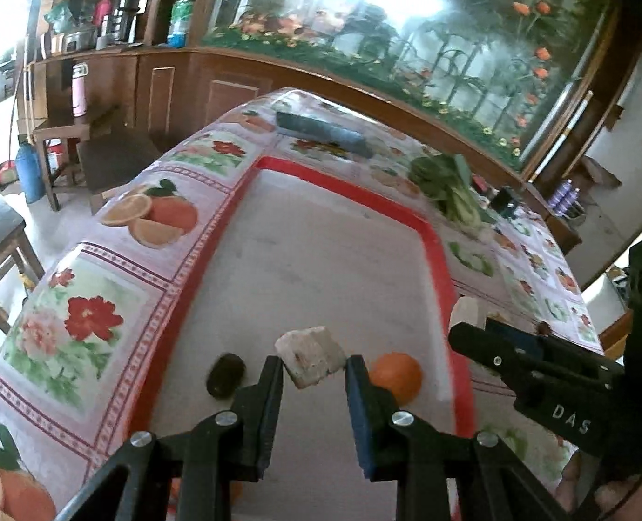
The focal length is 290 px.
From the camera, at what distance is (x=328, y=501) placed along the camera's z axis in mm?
118

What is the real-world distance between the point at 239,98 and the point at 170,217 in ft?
3.868

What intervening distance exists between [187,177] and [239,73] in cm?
110.9

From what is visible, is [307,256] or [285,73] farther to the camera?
[285,73]

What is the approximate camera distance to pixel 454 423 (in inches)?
6.62

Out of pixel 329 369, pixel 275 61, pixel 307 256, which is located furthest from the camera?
pixel 275 61

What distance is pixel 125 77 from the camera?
853mm

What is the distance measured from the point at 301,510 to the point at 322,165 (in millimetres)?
369

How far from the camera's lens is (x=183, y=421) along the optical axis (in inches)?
4.85

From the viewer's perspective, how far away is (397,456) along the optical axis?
6.2cm

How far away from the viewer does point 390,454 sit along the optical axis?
2.49 inches

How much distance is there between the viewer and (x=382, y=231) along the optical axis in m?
0.307

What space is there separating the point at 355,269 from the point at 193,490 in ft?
0.722

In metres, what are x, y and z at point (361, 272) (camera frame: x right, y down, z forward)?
(0.036, 0.010, 0.251)

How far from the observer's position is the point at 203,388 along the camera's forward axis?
0.460 feet

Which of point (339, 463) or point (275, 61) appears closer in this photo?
point (339, 463)

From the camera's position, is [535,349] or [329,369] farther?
[535,349]

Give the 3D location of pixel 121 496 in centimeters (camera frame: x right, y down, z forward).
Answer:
(-4.9, 5.6, 3.8)

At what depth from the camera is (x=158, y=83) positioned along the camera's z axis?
96.5cm

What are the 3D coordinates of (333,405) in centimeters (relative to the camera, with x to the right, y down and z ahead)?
(0.8, 9.0, 16.1)

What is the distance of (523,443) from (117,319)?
36.3 centimetres

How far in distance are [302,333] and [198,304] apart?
92mm

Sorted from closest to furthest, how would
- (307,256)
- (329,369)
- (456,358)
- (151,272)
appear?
(329,369) < (151,272) < (456,358) < (307,256)
